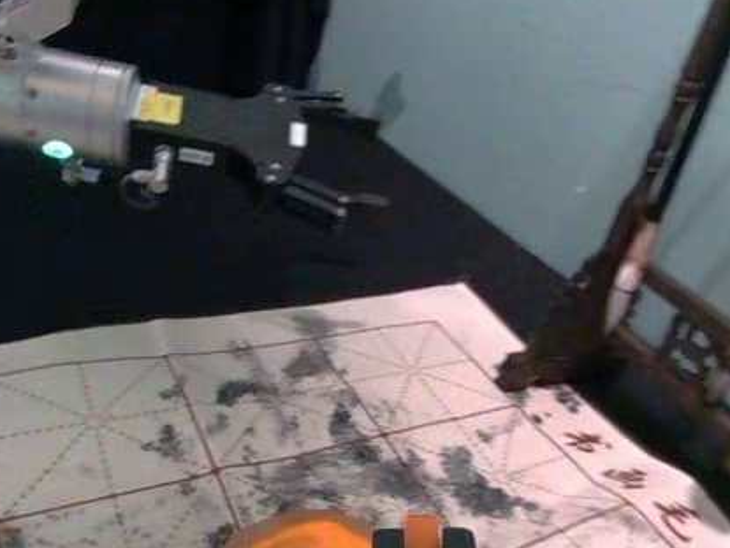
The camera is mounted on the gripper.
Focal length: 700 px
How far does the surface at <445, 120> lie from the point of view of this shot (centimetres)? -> Roughly 75.7 centimetres from the viewpoint.
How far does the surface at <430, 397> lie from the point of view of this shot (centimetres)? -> Roughly 42.8 centimetres from the viewpoint.
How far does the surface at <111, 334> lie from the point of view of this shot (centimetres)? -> Roughly 42.9 centimetres from the viewpoint.
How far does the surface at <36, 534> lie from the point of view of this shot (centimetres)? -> Roughly 29.7 centimetres from the viewpoint.
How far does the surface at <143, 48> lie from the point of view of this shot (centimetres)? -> Roughly 92.3 centimetres from the viewpoint.
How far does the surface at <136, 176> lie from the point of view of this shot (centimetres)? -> Roughly 37.6 centimetres from the viewpoint.
